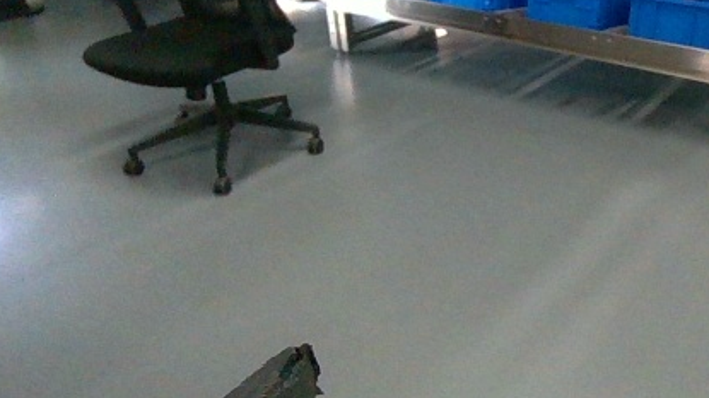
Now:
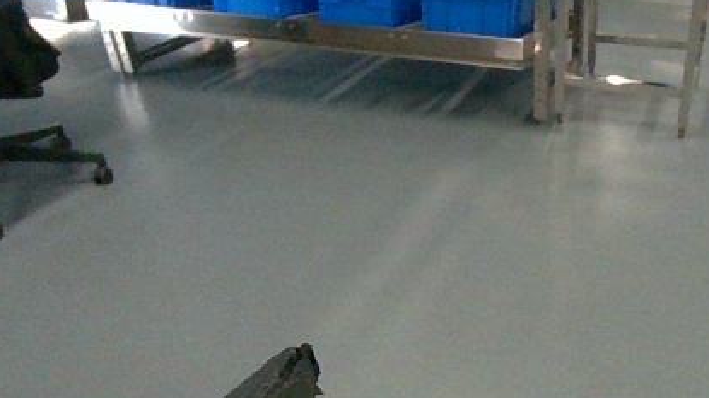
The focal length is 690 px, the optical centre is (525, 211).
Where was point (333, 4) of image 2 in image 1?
[542, 2]
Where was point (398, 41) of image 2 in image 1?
[601, 44]
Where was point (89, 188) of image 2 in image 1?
[303, 156]
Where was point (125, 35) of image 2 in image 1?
[346, 16]
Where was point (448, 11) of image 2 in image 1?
[657, 18]
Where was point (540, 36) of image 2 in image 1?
out of view
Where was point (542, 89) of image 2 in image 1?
out of view
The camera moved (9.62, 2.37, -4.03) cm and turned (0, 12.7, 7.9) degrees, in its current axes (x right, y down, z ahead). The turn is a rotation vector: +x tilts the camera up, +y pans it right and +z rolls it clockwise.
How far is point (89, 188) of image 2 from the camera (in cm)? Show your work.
In image 1: (303, 156)
Lens distortion: small
Corrected for the turn = (303, 156) rotated by (0, -12.7, -7.9) degrees = (112, 196)
Parallax in x = 112 - 89 = 23 px
Pixels from centre = 112 - 525 = -413 px
Depth = (focal length * move right - pixels from centre * move ahead) / parallax = (690 * 9.62 - (-413) * (-4.03)) / 23 = (6637.8 - 1664.39) / 23 = 4973.41 / 23 = 216.2 cm
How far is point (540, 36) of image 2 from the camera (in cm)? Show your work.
In image 1: out of view, so can't triangulate
Depth: about 243.0 cm
